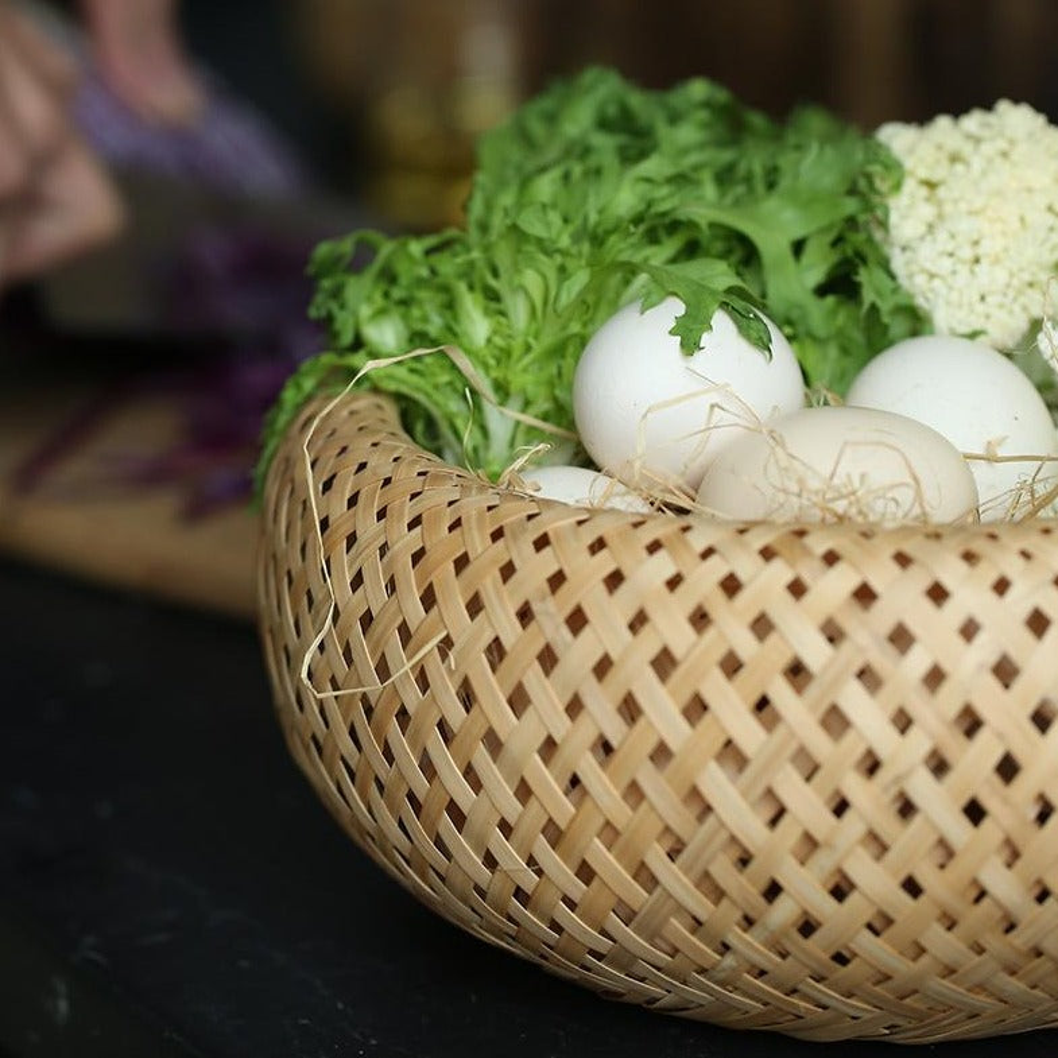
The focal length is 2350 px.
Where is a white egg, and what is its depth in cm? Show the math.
Location: (841, 472)
Edge pixels: (706, 472), (968, 472)
Size in pixels = 968 − 706 = 262 px
True size ≈ 5.4 cm
Depth = focal length × true size ÷ size in pixels = 2350 × 5.4 ÷ 262 = 48.4 cm
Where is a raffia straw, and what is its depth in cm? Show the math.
Location: (313, 499)
Edge pixels: (307, 690), (453, 345)
Size in pixels = √((453 − 307)² + (690 − 345)²) = 375 px
True size ≈ 8.6 cm
Depth = focal length × true size ÷ size in pixels = 2350 × 8.6 ÷ 375 = 53.9 cm
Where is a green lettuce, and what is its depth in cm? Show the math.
Location: (601, 252)
Edge pixels: (289, 382), (898, 177)
Size in pixels = √((898 − 289)² + (382 − 177)²) = 643 px
True size ≈ 15.5 cm
Depth = focal length × true size ÷ size in pixels = 2350 × 15.5 ÷ 643 = 56.6 cm
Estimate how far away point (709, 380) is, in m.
0.52
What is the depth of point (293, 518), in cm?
51.9
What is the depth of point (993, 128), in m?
0.56
